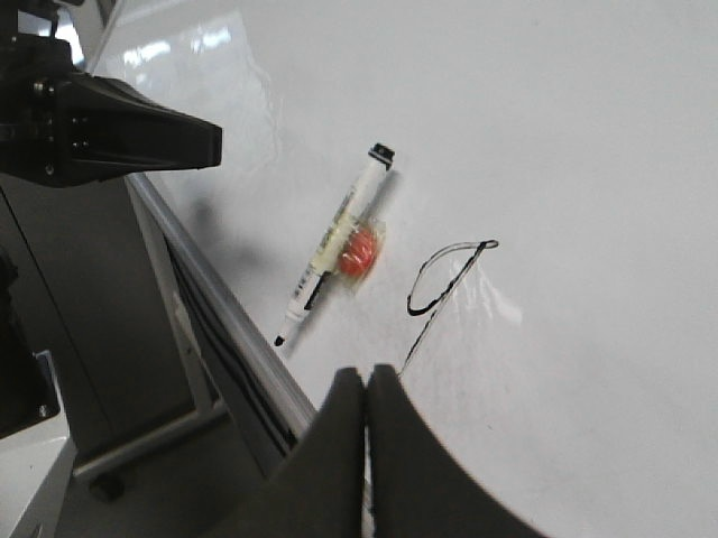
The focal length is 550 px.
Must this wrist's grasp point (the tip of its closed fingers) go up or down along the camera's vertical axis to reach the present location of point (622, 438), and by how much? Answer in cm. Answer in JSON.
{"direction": "down", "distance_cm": 3.8}

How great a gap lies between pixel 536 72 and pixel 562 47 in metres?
0.016

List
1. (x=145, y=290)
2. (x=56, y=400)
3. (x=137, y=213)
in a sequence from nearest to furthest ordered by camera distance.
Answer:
(x=56, y=400) → (x=137, y=213) → (x=145, y=290)

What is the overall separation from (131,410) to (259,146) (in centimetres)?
96.4

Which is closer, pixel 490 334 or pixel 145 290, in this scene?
pixel 490 334

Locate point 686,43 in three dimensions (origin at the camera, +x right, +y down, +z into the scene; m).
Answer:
(0.137, -0.091, 0.235)

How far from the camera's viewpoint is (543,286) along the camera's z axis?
0.822 ft

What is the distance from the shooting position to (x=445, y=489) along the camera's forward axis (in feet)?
0.225

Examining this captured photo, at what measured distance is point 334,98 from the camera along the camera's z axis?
390 mm

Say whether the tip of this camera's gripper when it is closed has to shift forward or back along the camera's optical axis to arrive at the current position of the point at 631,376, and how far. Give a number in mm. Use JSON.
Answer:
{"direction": "forward", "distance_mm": 99}

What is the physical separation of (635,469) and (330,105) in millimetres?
291

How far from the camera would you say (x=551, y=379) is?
23.7 centimetres

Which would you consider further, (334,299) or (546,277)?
(334,299)

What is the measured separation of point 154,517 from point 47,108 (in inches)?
47.60

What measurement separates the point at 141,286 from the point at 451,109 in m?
0.871

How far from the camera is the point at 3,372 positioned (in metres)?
0.419

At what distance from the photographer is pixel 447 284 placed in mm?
286

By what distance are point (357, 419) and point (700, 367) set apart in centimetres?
16.9

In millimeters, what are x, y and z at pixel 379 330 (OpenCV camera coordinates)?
(9, 41, 309)

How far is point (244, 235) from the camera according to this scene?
0.426 m

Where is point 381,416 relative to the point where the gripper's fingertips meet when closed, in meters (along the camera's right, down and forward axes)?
(0.002, -0.006, -0.029)

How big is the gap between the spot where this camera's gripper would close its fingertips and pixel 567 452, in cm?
14.4

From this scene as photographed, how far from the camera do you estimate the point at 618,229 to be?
23.4 centimetres

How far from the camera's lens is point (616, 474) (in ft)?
0.692

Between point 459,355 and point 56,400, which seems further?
point 56,400

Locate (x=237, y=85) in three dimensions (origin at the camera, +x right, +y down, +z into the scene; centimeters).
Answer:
(-11.2, -15.3, 49.2)

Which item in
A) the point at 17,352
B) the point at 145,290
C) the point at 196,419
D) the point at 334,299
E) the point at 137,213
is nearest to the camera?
the point at 334,299
